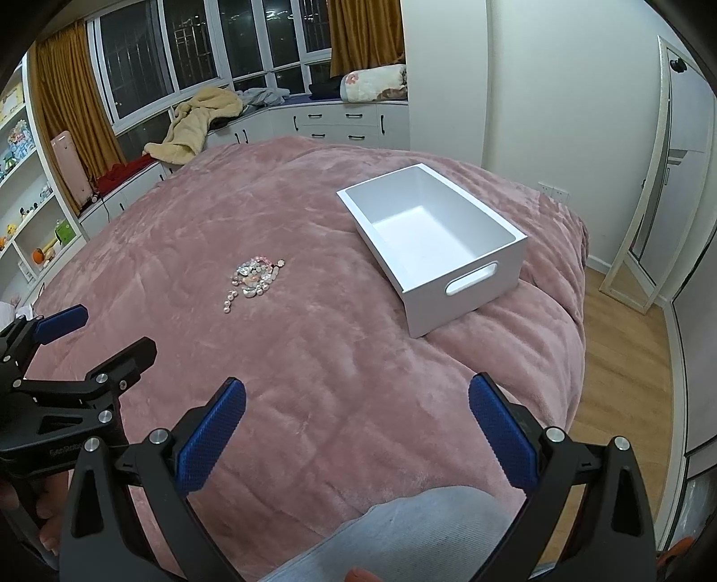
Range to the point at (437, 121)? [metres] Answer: 1.055 m
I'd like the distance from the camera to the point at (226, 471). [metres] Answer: 0.268 m
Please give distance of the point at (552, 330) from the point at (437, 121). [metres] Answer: 1.152 m
